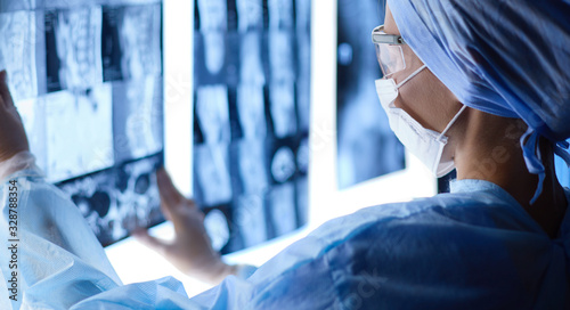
How far do you reckon the white face mask located at (x=415, y=130) is from the eyeglasses located at (x=389, y=51)?
A. 57 millimetres B. 95 millimetres
B
Please report the distance between the lens and the white face mask located at (x=415, y=130).
A. 632 millimetres B. 1422 millimetres C. 2133 millimetres D. 948 millimetres
D
